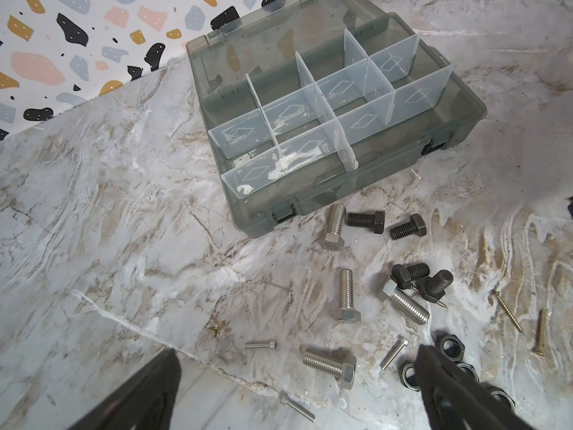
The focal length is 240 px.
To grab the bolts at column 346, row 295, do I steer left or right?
Right
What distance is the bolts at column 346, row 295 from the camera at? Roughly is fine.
0.25 m
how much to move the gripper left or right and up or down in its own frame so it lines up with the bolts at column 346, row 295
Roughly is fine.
Right: 0.05 m, then down: 0.08 m
